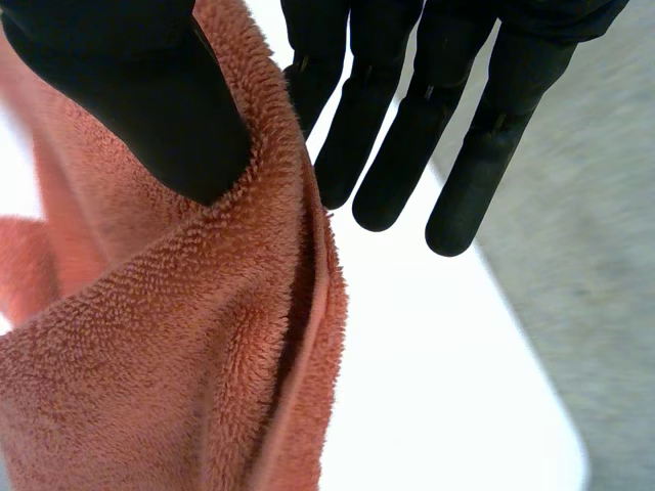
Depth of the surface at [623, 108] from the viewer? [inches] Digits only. 20
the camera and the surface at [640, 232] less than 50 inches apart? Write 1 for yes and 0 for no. 1
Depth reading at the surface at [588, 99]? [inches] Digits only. 21
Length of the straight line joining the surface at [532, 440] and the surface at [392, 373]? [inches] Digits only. 11
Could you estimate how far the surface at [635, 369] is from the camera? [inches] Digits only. 22
